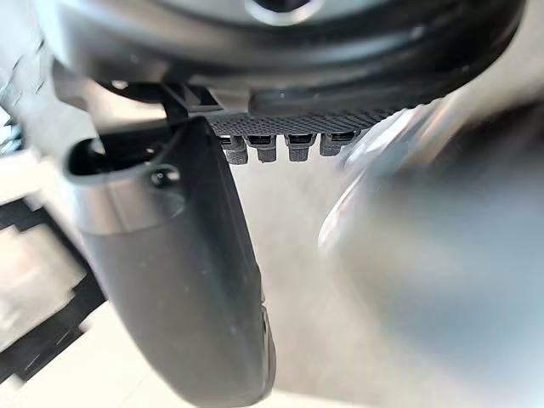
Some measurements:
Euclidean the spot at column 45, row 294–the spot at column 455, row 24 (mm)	1217
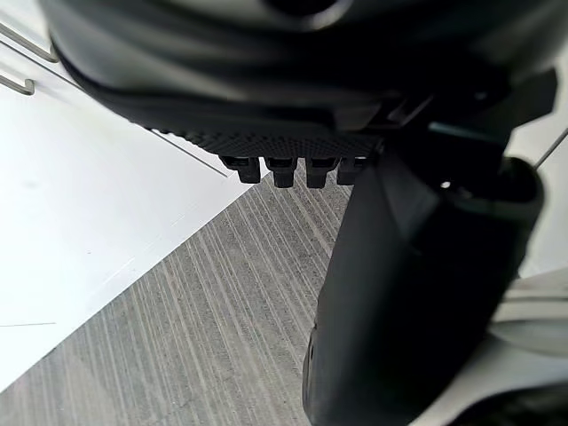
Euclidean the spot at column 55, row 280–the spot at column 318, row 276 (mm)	699
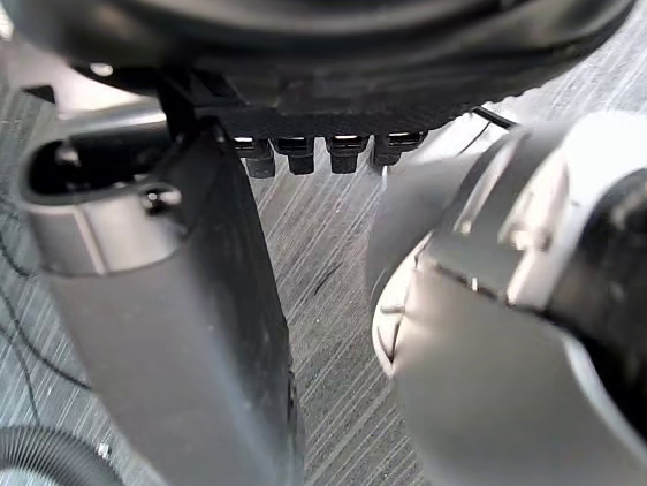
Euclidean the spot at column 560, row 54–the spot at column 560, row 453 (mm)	77
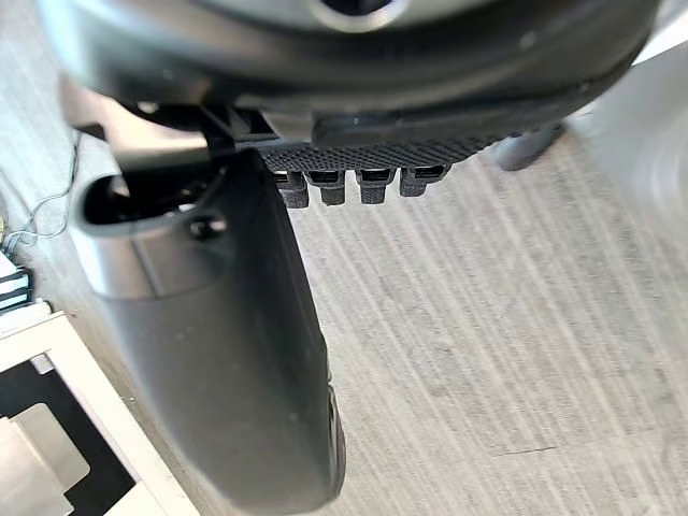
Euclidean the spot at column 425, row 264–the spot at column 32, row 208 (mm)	1276
